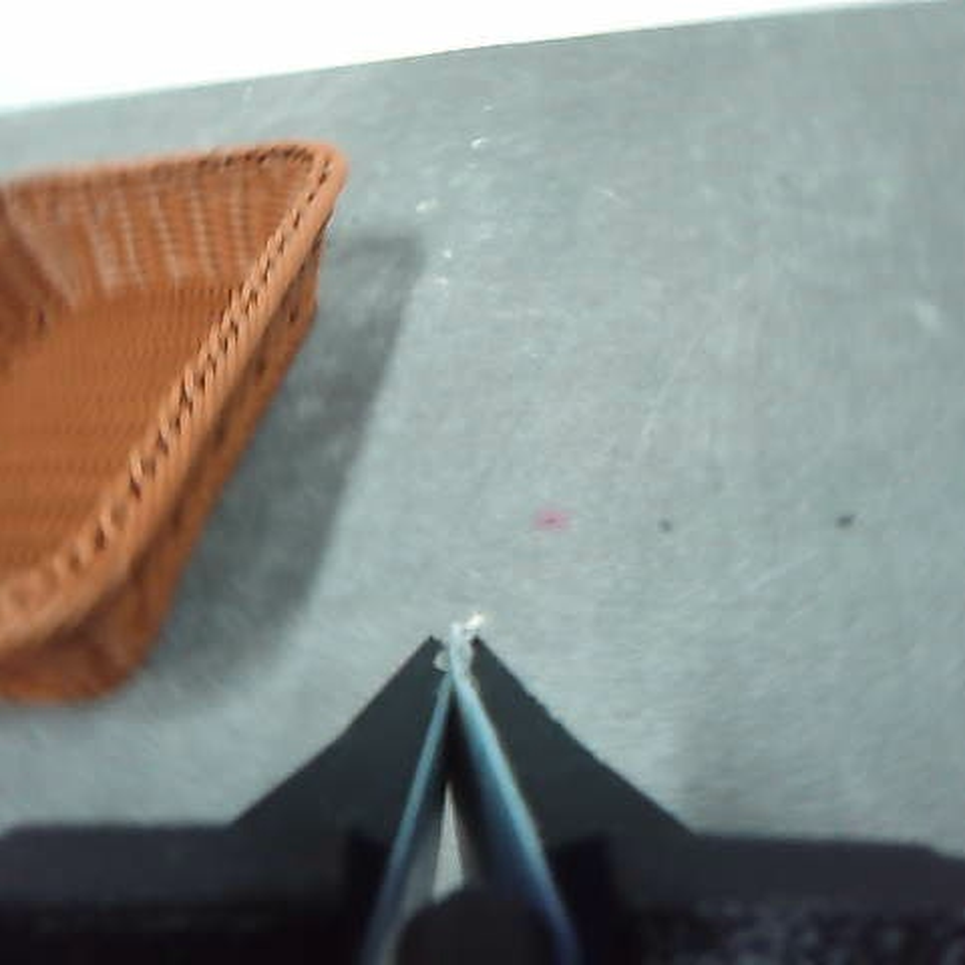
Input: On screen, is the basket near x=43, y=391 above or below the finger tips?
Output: The basket near x=43, y=391 appears above the finger tips in the camera image.
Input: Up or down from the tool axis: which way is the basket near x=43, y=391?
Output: It's down.
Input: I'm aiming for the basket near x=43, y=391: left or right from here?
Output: Left, judging by the image.
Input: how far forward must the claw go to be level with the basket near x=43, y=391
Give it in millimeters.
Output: Approx. 285 millimeters.
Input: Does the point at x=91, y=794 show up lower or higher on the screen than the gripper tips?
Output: In the image, the point at x=91, y=794 appears lower than the gripper tips.
